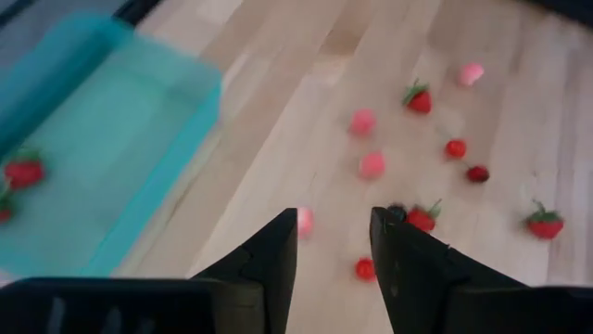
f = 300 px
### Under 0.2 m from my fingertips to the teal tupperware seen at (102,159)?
no

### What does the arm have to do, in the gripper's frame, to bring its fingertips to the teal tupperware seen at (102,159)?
left by 0.233 m, then down by 0.047 m, then forward by 0.223 m

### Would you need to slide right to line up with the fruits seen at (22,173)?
no

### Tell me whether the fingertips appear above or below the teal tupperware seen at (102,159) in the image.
below

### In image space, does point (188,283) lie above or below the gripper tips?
below

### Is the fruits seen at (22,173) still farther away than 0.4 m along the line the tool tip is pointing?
no

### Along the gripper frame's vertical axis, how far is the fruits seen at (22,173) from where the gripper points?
down by 0.049 m

